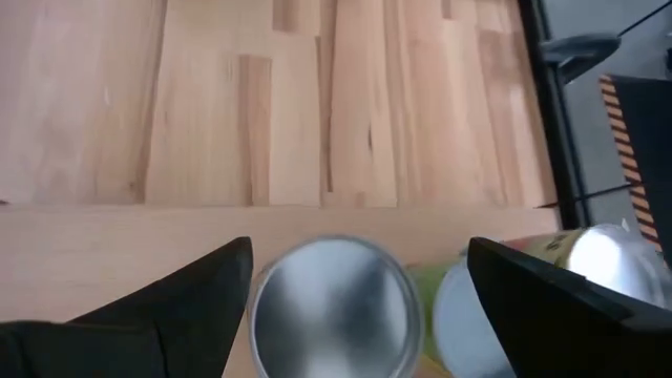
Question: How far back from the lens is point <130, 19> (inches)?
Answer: The depth is 11.3 in.

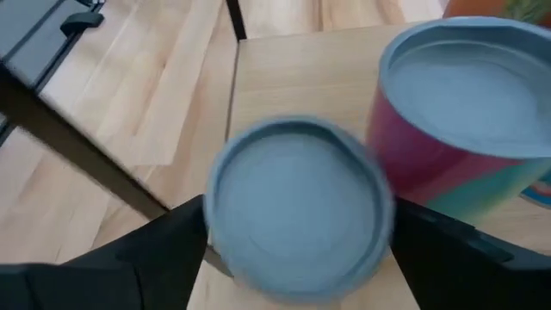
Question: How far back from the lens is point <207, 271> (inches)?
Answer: The depth is 7.5 in.

